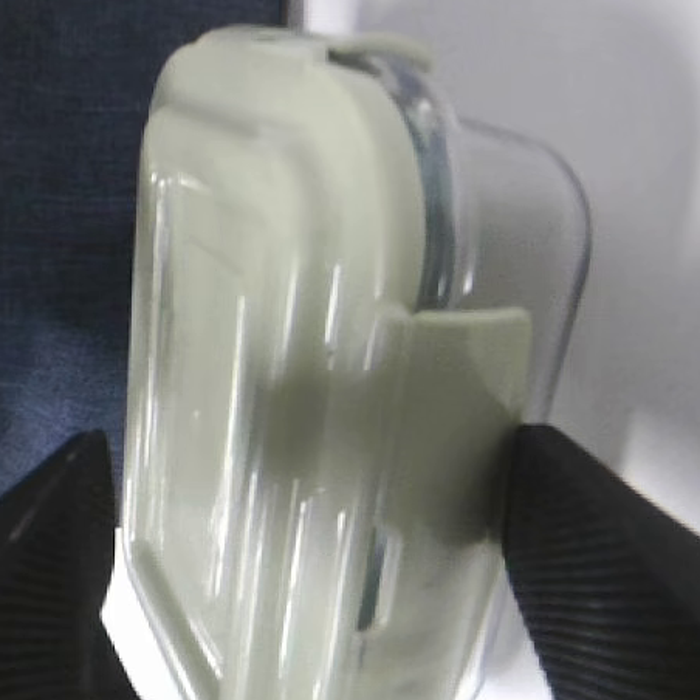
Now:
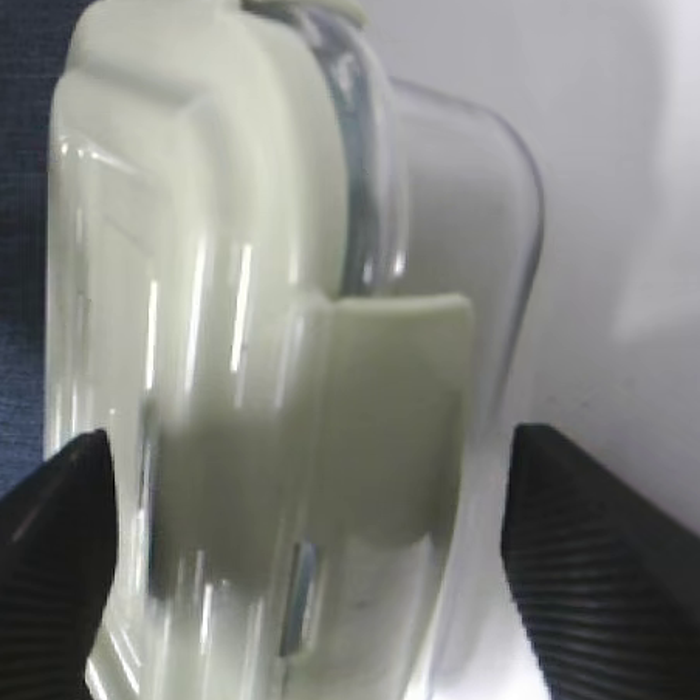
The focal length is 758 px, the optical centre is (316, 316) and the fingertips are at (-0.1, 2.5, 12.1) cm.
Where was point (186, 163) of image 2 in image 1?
[275, 196]
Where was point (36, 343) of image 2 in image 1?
[113, 353]
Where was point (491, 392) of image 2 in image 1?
[543, 397]
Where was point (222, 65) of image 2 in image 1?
[311, 109]
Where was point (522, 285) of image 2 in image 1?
[572, 299]
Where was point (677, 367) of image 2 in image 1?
out of view
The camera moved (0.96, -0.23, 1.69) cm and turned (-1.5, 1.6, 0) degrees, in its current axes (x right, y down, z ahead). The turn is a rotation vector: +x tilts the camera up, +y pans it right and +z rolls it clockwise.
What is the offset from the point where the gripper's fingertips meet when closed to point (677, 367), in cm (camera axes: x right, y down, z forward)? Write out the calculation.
In image 1: out of view, so can't triangulate
Estimated depth ~ 11.6 cm
Right of the camera = (x - centre x) * depth / focal length = (677 - 316) * 11.6 / 758 = 5.5 cm
Down from the camera = (y - centre y) * depth / focal length = (367 - 316) * 11.6 / 758 = 0.8 cm
From the fingertips = (right, down, depth) - fingertips = (5.5, 0.8, 11.6) - (-0.1, 2.5, 12.1) = (5.6, -1.7, -0.5) cm
If I closed now, would that point be between the fingertips? no
